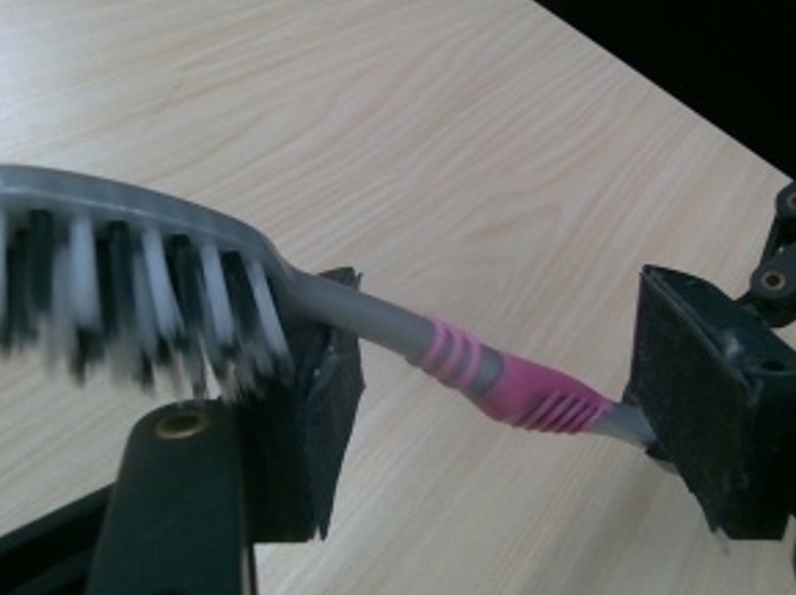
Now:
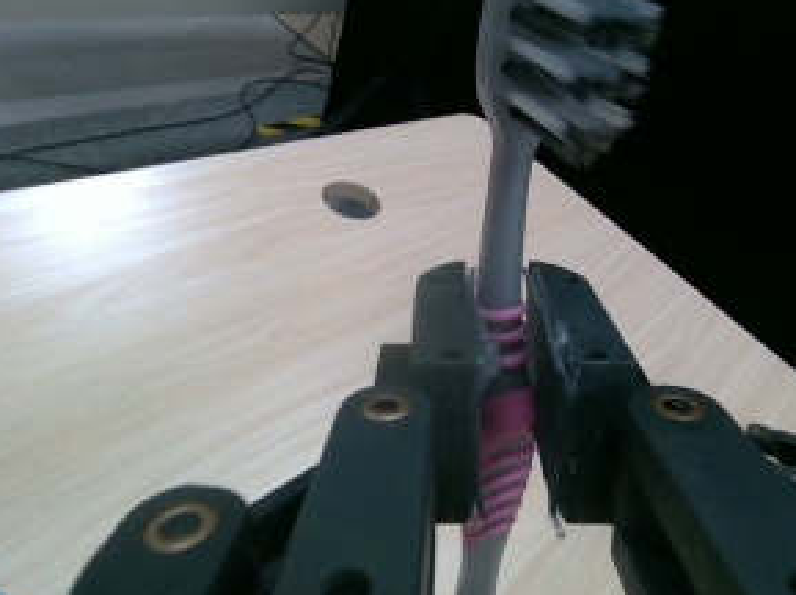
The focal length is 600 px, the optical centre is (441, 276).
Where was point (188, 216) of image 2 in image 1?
out of view
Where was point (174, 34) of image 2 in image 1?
out of view
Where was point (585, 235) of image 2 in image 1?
[479, 6]
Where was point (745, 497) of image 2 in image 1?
on the gripper
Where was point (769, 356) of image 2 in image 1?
[713, 136]
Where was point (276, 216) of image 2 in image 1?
out of view
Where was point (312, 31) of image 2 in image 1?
out of view
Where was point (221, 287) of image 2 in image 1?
out of view
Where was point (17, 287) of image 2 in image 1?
out of view
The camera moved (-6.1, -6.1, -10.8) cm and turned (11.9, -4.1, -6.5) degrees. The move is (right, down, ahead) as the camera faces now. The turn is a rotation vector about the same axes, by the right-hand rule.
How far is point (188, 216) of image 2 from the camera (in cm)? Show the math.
In image 1: out of view, so can't triangulate
Depth by eye ≈ 42.0 cm
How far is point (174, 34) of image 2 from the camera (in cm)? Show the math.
In image 1: out of view, so can't triangulate
Depth by eye ≈ 180.4 cm
